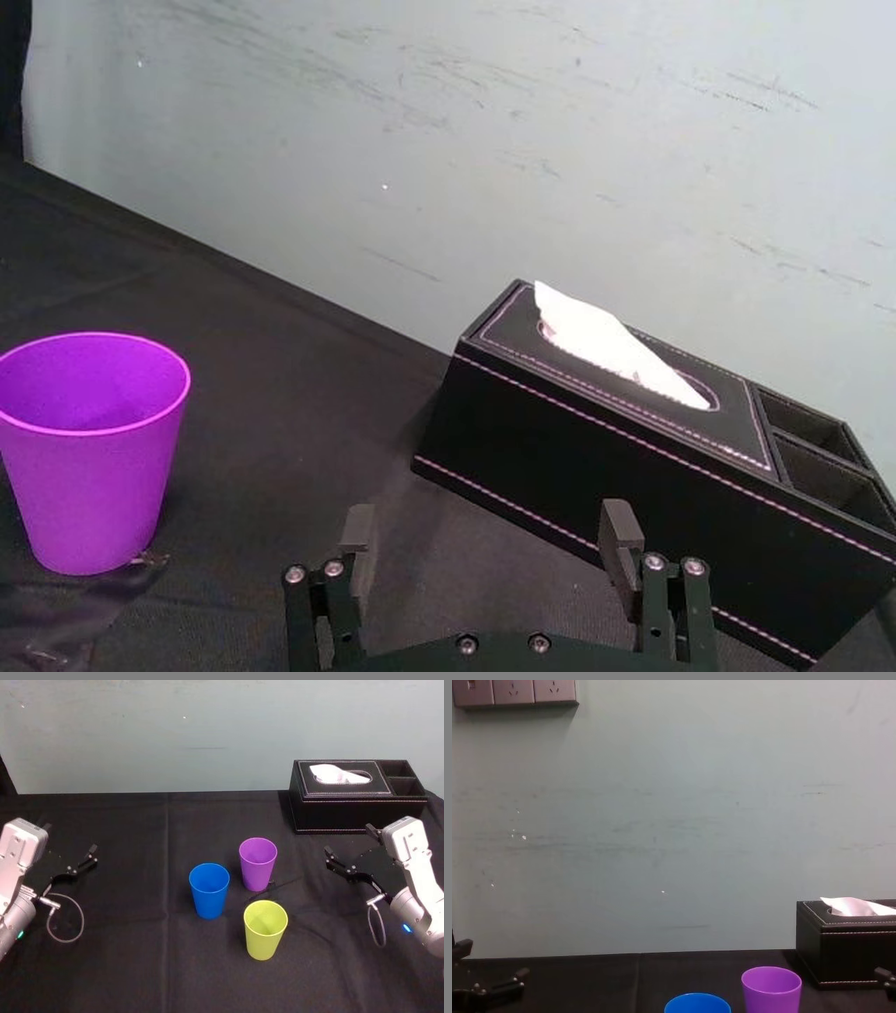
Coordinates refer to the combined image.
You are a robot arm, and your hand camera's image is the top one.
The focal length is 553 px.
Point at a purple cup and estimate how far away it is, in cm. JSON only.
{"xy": [92, 446], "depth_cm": 17.8}
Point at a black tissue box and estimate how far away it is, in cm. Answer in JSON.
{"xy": [632, 455], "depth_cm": 27.9}
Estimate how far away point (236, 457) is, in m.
0.298
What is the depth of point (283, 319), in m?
0.433
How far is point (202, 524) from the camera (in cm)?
25.6
